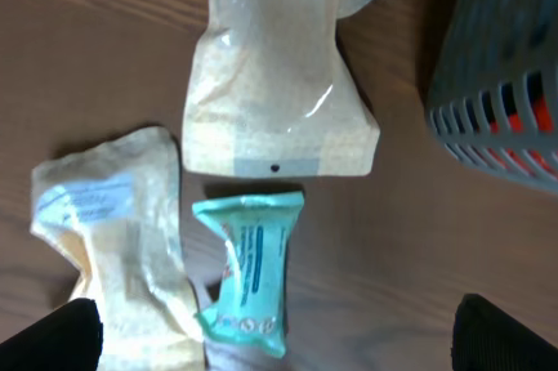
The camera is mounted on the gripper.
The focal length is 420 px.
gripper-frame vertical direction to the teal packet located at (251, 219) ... down
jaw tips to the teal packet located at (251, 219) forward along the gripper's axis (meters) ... 0.20
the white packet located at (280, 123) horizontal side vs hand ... right
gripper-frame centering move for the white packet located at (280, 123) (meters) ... 0.02 to the right; 0.03 down
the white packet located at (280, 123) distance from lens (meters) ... 0.32
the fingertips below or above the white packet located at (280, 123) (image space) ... below
